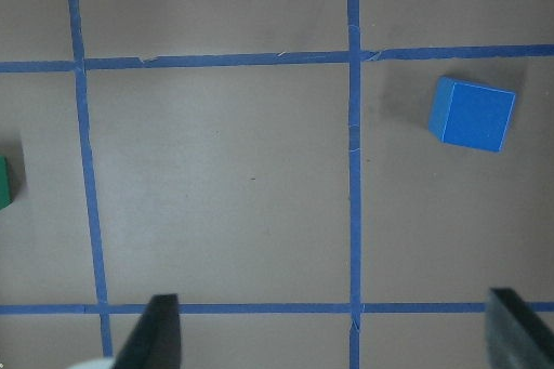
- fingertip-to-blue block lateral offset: 0.129m right
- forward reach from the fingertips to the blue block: 0.239m
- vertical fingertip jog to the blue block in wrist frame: 0.037m up
